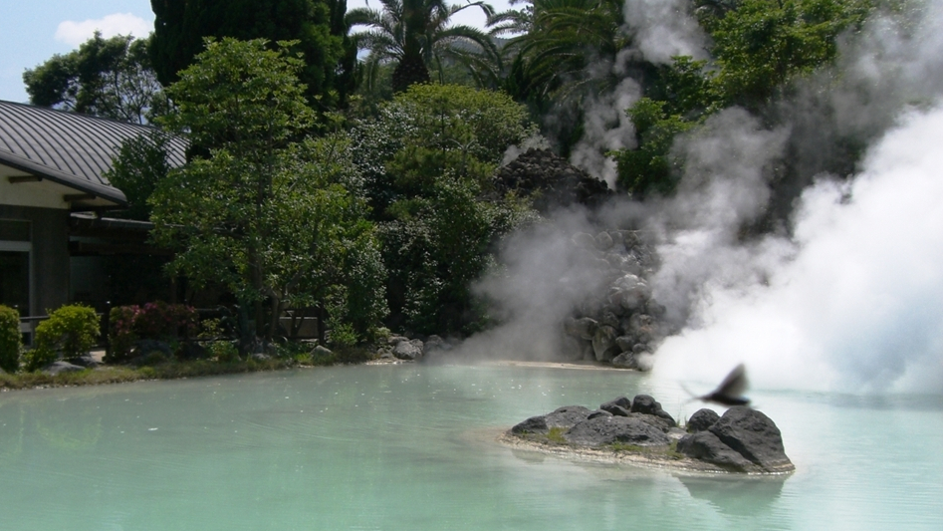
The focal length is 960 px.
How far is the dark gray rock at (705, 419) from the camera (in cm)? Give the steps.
Opposite edges: (688, 432), (713, 410)
Real size ≈ 34.2 cm
Size in the image = √((713 − 688)² + (432 − 410)²) = 33 px
Depth = focal length × real size ÷ size in the image = 960 × 34.2 ÷ 33 = 994.9 cm
